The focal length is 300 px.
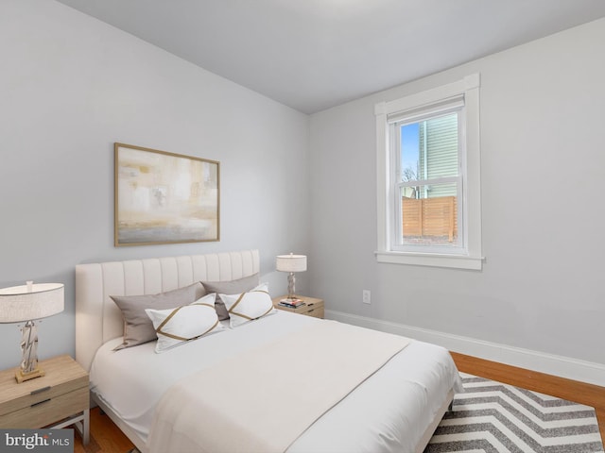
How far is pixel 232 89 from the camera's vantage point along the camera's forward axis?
10.4 feet

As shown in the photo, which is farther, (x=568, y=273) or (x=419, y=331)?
(x=419, y=331)

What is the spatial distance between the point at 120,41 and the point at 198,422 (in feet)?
8.77

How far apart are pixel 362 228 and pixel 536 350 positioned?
6.39 ft

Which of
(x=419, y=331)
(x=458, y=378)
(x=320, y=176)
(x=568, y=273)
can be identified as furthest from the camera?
(x=320, y=176)

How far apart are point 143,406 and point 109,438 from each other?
522 millimetres

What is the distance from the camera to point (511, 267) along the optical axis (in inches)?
106

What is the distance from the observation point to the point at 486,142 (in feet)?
9.19

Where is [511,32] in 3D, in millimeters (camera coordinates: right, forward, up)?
(1678, 2422, 1557)

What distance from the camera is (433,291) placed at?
3.12 meters

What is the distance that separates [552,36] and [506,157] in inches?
39.1

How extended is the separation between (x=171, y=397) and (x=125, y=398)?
0.44 meters

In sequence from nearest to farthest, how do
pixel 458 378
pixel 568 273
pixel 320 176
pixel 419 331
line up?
pixel 458 378
pixel 568 273
pixel 419 331
pixel 320 176

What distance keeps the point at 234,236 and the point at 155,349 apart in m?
1.48

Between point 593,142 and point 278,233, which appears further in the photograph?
point 278,233

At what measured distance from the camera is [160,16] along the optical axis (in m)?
2.20

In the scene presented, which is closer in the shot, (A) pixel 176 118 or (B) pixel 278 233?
(A) pixel 176 118

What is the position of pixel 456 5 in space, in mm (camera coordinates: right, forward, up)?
(1065, 2096, 1537)

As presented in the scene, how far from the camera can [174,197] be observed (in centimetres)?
266

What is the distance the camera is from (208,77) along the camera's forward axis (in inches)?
116

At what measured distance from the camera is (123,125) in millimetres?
2348

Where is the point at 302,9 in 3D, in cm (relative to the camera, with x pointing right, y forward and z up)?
(0, 213, 153)

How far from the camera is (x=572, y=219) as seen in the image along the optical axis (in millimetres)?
2420
